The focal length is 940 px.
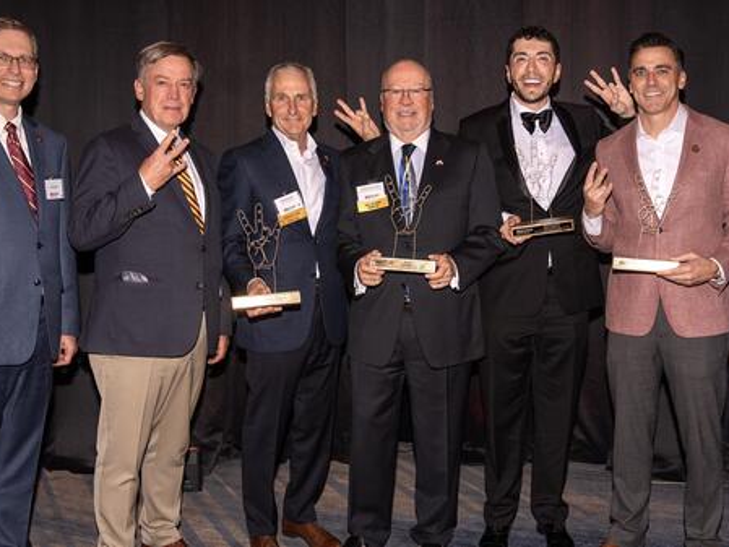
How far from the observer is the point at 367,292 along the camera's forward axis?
387cm

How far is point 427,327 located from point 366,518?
87 centimetres

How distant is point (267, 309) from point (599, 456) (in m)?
2.60

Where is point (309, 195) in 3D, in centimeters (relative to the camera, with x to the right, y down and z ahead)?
(-24, -34, 409)

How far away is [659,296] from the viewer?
3.72 m

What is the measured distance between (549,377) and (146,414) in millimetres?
1731

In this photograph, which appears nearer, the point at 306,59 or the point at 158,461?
the point at 158,461

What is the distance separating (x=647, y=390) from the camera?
3.82 m

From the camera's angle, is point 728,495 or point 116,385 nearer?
point 116,385

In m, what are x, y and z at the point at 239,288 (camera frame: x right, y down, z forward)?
(-0.52, 0.06, 3.92)

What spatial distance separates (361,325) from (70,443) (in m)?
2.62

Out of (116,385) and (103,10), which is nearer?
(116,385)

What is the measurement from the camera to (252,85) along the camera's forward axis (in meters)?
5.45

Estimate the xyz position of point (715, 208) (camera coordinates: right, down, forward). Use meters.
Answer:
(1.40, -0.26, 3.69)

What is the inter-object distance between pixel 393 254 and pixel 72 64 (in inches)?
111

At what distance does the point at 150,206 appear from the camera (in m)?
3.56

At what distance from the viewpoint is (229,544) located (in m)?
4.31

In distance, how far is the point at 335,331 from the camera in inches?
162

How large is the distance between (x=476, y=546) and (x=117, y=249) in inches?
81.4

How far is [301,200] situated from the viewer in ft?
13.1

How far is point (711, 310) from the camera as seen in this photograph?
12.1 ft
